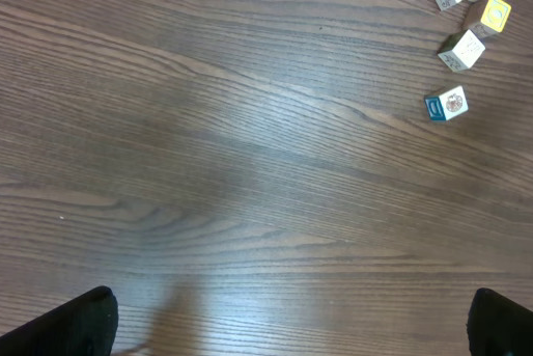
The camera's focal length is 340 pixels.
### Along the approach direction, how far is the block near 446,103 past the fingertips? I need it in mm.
Approx. 308 mm

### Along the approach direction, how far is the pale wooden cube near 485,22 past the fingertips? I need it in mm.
Approx. 338 mm

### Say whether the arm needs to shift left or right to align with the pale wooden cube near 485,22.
Right

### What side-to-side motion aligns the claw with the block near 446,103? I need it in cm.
17.7 cm to the right

